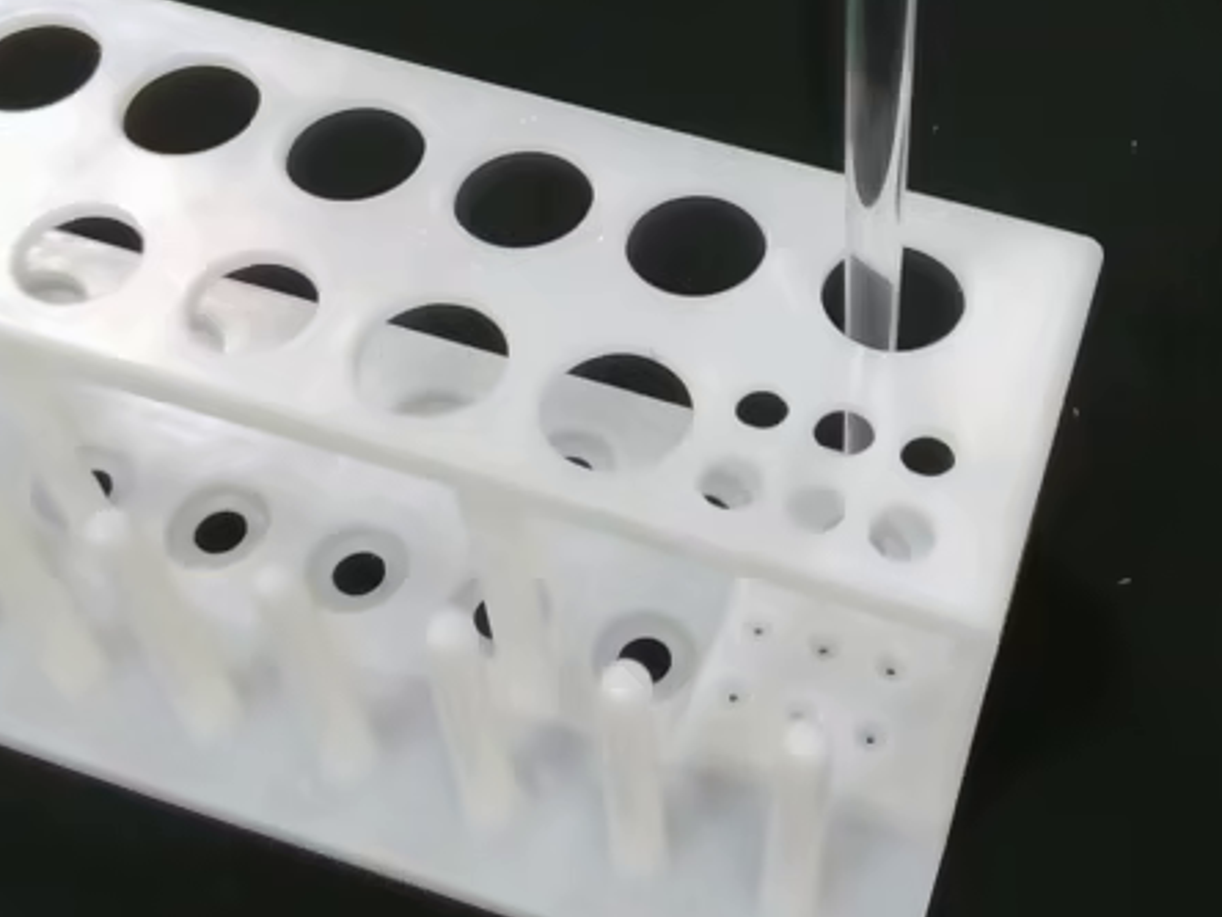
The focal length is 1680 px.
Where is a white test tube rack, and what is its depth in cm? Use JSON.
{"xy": [529, 441], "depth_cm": 23.3}
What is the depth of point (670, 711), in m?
0.299
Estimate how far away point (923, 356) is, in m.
0.244
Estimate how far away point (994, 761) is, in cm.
30.3
